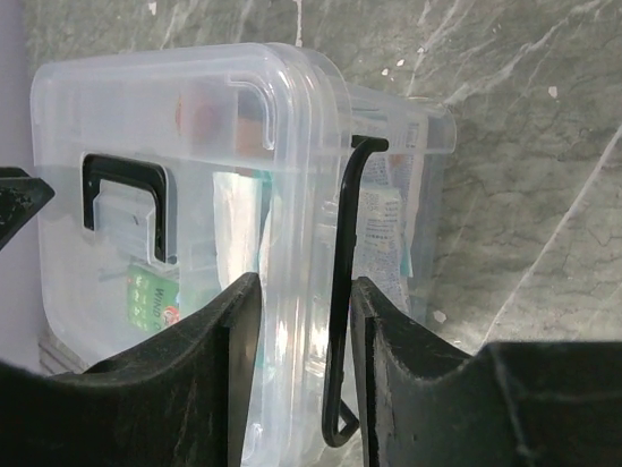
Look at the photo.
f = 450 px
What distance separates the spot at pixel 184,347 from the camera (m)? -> around 0.087 m
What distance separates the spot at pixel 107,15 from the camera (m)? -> around 0.457 m
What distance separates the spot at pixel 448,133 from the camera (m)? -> around 0.228 m
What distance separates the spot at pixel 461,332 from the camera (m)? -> around 0.247 m
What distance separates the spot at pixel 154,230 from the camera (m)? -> around 0.193 m
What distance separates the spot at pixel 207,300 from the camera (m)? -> around 0.190 m
